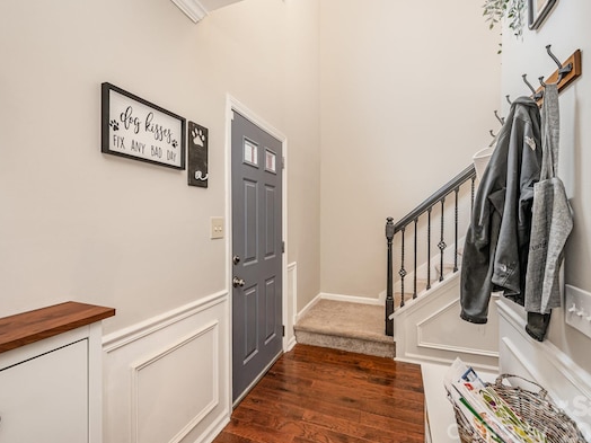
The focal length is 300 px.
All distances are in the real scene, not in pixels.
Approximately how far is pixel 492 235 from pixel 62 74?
1.61m

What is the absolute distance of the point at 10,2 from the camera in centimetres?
86

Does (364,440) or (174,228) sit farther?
(364,440)

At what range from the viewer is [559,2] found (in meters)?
1.01

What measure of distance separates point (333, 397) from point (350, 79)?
3.64 m

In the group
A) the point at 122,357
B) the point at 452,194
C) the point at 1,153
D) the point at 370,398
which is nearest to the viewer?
the point at 1,153

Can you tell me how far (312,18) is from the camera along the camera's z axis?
12.4 feet

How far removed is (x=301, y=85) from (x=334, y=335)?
2.68m

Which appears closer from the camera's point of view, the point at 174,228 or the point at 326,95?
the point at 174,228

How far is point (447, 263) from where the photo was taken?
3.58 meters

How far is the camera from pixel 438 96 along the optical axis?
3.70m

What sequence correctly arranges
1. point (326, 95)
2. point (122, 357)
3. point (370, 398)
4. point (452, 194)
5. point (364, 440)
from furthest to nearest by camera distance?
point (326, 95) → point (452, 194) → point (370, 398) → point (364, 440) → point (122, 357)

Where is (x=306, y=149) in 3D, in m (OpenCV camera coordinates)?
(0.12, -0.84, 3.54)

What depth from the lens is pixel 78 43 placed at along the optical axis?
1.04 metres

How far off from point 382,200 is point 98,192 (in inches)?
131

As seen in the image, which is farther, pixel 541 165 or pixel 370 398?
pixel 370 398

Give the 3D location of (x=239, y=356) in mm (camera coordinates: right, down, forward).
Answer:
(-392, 941, 2095)

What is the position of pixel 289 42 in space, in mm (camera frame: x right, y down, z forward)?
(-67, -1781, 3014)

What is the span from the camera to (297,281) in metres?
3.20

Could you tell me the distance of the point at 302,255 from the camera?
3.42 meters

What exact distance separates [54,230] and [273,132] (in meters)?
1.91

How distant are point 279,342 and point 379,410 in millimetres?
1015

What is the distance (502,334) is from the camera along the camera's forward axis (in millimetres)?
1517
